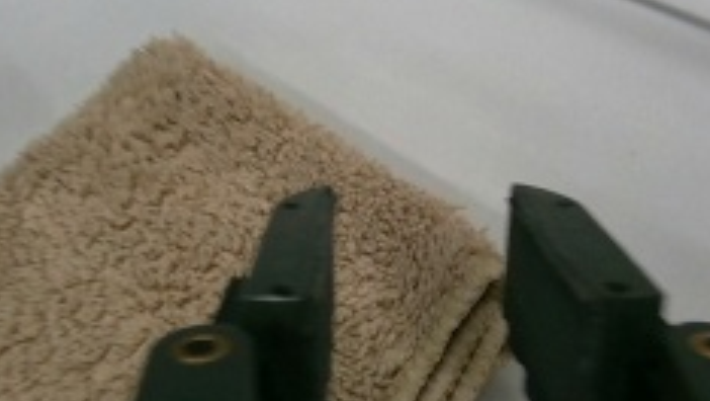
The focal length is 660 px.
the towel near (101, 244)–the spot at pixel (332, 101) distance:
7 cm
spatial distance the spot at pixel (43, 265) to the spot at pixel (311, 159):
7 cm
straight-line distance the spot at pixel (216, 375) to the spot at pixel (672, 259):
11 cm
the spot at pixel (332, 101) farther than the towel near (101, 244) by:
3 cm
z offset the spot at pixel (311, 159) from the spot at pixel (216, 375):
9 cm
lens-to-spot at pixel (672, 259) distance:
14 cm
